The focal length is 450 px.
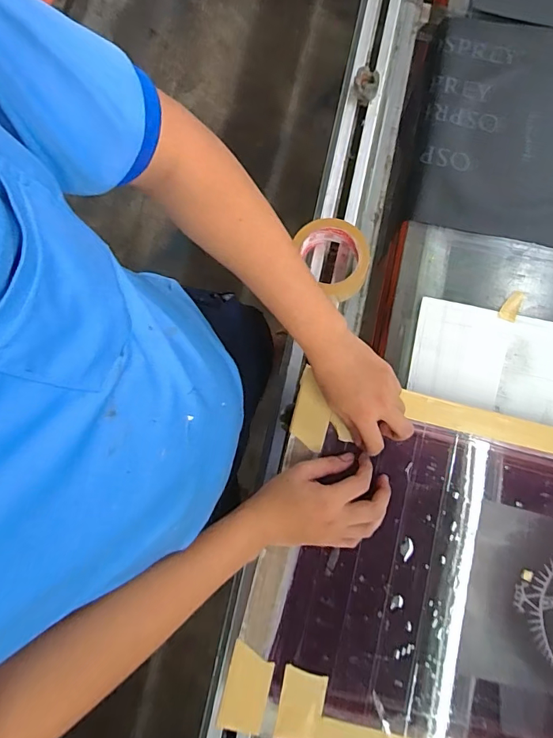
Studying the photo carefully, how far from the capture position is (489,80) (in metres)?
0.624

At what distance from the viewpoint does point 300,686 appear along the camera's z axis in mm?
515

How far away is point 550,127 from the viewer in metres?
0.603

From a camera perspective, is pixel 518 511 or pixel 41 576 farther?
pixel 518 511

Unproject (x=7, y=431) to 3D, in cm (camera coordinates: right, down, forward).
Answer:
(-12.6, 2.8, 24.0)

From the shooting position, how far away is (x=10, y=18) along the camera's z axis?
9.11 inches

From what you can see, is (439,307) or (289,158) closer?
(439,307)

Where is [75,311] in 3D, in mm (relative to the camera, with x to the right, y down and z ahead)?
(-110, -35, 269)

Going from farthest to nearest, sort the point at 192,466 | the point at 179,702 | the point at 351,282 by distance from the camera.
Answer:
the point at 179,702
the point at 351,282
the point at 192,466

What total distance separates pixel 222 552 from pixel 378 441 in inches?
7.63

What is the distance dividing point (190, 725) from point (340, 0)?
7.545ft

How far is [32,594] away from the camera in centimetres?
26.6

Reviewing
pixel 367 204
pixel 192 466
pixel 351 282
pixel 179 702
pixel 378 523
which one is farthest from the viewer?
pixel 179 702

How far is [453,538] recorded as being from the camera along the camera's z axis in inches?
19.92

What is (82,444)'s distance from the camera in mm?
285

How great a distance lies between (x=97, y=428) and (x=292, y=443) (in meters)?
0.284

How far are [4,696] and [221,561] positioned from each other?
6.97 inches

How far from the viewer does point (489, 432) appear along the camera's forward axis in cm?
51.6

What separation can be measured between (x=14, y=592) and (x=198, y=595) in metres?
0.213

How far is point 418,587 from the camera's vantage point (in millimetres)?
509

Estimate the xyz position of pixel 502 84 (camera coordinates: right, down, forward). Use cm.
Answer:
(35.6, -44.6, 62.0)

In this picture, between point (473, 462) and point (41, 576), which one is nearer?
point (41, 576)

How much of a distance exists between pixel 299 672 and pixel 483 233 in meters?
0.602
